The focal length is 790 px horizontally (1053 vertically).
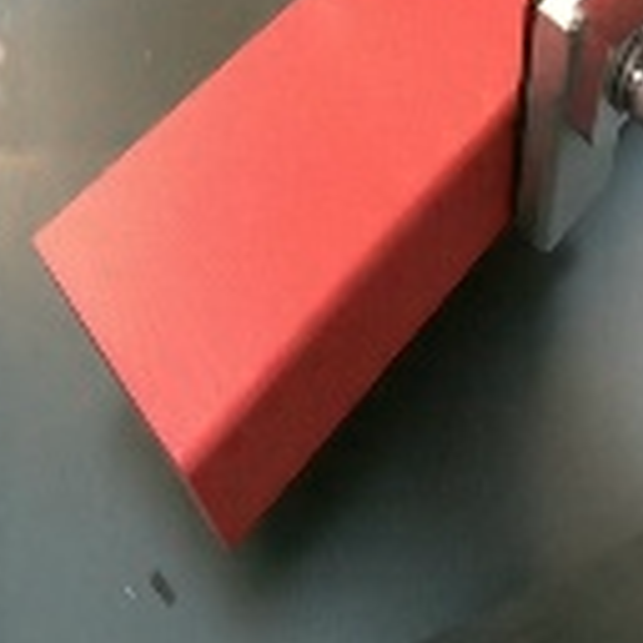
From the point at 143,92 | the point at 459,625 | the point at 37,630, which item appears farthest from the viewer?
the point at 143,92

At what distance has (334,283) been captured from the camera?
0.118 m

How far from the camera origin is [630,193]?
6.00 inches

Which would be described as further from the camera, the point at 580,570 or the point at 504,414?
the point at 504,414

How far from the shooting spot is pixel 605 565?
0.372ft

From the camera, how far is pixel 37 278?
166 millimetres

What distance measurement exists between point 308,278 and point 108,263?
32mm

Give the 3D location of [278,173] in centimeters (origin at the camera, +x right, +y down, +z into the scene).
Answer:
(-0.7, -1.8, 12.7)

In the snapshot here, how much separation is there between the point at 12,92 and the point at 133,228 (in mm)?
79

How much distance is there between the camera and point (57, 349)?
15.9cm

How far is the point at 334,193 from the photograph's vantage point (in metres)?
0.124

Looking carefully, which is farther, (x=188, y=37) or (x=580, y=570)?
(x=188, y=37)

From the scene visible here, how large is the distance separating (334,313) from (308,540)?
0.108 ft

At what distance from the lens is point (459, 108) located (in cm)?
12.7

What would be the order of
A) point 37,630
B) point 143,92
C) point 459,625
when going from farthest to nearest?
point 143,92 → point 37,630 → point 459,625

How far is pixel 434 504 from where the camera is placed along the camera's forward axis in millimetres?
134

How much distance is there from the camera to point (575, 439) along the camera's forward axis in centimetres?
13.4

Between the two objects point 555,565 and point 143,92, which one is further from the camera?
point 143,92

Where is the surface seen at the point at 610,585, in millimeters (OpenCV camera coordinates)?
(41, 28, 109)

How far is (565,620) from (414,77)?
69 millimetres

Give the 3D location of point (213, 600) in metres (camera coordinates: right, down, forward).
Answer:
(-0.017, 0.034, 0.134)

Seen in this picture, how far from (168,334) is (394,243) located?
35 millimetres

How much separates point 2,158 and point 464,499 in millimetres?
117
